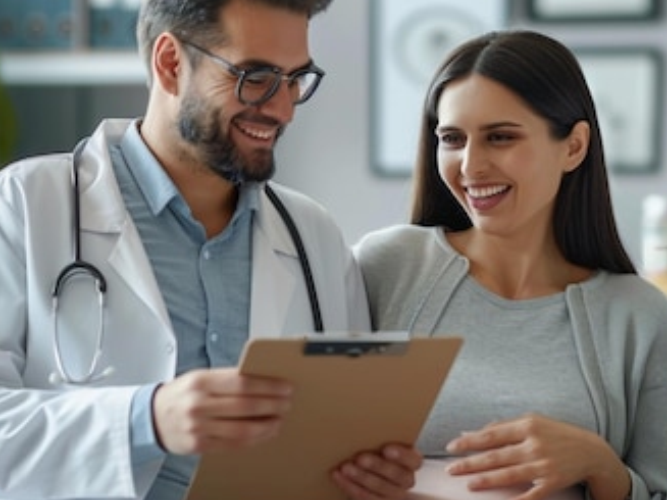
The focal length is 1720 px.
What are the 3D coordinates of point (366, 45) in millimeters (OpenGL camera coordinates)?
(95, 595, -5022)

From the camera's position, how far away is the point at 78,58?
486 cm

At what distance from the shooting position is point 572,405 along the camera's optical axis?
7.53 feet

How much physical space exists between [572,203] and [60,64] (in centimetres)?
271

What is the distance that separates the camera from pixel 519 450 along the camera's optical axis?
2158 mm

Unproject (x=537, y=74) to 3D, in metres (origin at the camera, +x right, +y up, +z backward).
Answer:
(0.28, 0.24, -2.34)

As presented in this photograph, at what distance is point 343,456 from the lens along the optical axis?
2063 mm

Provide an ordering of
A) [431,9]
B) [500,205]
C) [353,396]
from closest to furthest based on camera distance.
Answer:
[353,396]
[500,205]
[431,9]

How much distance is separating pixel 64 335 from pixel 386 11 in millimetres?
3003

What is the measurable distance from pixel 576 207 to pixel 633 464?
373 mm

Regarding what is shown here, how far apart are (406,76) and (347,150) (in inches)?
10.9

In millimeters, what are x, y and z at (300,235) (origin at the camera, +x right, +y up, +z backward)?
(-44, 19, -2343)

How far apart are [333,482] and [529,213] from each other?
506 millimetres

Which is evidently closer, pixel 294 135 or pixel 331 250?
pixel 331 250

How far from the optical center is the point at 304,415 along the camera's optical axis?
6.44 feet

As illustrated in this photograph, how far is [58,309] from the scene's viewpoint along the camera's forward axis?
2133 millimetres

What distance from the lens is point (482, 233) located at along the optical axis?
244 cm

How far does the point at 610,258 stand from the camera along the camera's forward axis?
7.98 ft

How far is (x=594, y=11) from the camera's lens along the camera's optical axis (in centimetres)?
485

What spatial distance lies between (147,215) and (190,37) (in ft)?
0.79

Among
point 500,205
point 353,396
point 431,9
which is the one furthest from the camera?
point 431,9

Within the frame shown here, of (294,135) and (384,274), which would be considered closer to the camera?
(384,274)

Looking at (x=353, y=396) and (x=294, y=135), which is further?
(x=294, y=135)
